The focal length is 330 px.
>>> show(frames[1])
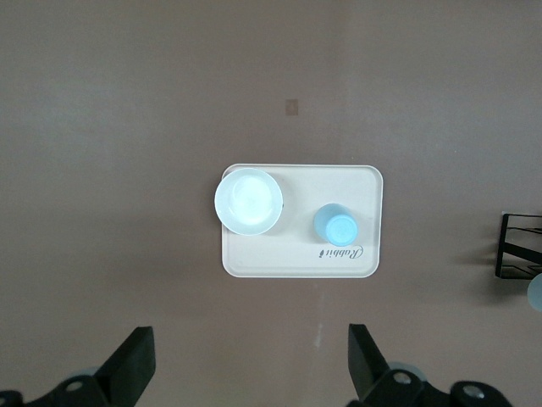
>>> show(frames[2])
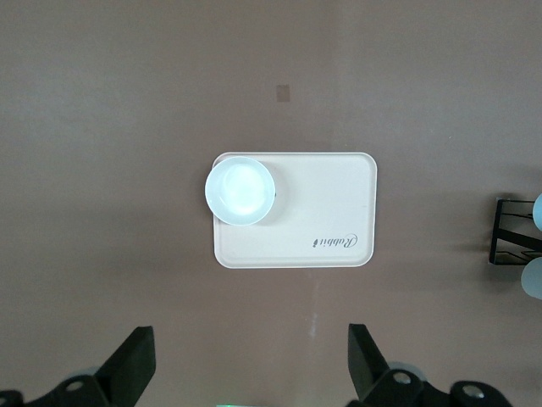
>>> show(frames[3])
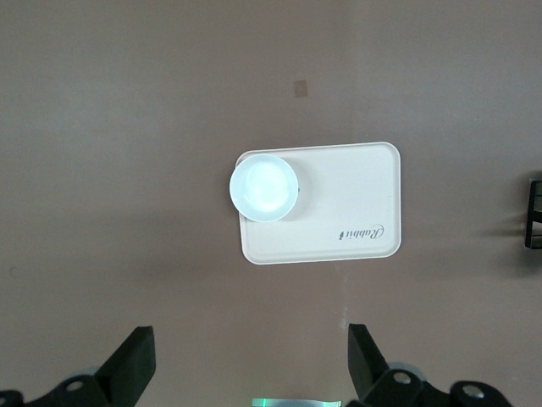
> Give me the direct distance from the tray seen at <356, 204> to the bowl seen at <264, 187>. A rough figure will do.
Around 178 mm, point to point.
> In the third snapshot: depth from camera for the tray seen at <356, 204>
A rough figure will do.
The tray seen at <356, 204> sits about 626 mm away.
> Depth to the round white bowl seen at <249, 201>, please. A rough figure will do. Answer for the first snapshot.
Its depth is about 612 mm.
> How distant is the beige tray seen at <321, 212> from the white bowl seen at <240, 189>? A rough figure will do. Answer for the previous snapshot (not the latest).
Approximately 161 mm.
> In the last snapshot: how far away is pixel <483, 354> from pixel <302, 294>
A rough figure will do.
Somewhere around 396 mm.
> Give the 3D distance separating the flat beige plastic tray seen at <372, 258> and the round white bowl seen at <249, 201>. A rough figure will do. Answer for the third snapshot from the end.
270 mm or so.
